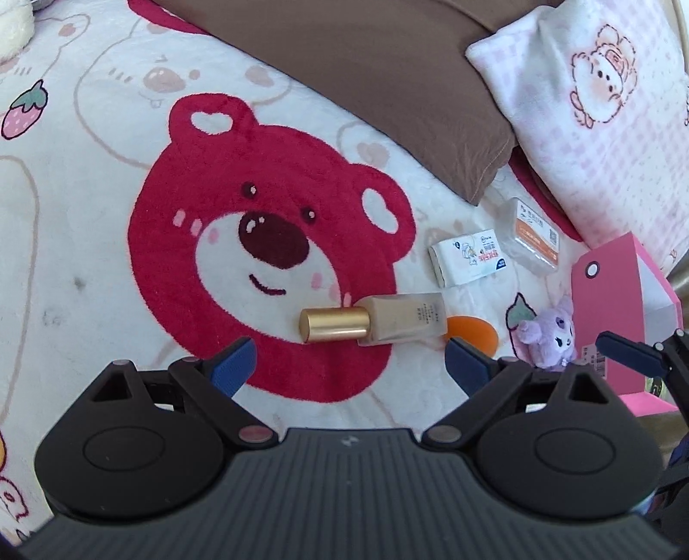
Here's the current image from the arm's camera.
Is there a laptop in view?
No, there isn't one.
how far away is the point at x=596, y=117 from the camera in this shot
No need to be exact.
25 cm
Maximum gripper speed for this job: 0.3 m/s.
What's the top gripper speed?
The maximum gripper speed is 0.3 m/s.
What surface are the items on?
A bed with a patterned cover
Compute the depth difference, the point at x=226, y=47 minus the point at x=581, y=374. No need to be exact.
20 cm
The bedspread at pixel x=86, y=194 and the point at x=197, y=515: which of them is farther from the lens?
the bedspread at pixel x=86, y=194
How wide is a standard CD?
About 12 cm across
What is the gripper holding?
The jaws are open and nothing is gripped.
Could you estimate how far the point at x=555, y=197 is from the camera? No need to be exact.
37 cm
